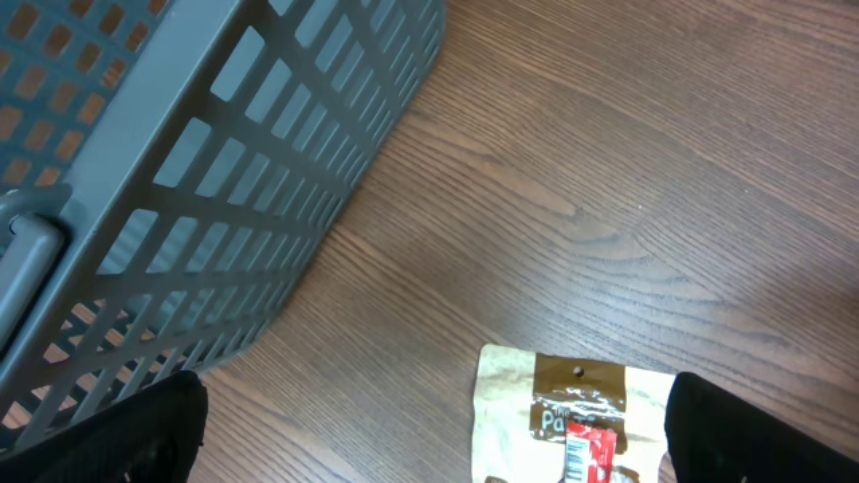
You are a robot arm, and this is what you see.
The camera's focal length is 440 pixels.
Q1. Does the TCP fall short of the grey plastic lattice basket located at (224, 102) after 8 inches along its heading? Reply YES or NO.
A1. NO

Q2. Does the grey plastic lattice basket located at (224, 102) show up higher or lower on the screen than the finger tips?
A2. In the picture, the grey plastic lattice basket located at (224, 102) appears higher than the finger tips.

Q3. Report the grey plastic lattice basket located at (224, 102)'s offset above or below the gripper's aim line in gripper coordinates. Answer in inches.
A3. Move the gripper 1.9 inches up.

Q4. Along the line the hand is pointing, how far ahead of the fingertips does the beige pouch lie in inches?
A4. About 7.3 inches.

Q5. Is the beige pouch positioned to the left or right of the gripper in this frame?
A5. Easy: right.

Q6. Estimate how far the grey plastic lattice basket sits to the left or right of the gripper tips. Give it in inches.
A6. It comes to 2.8 inches to the left.

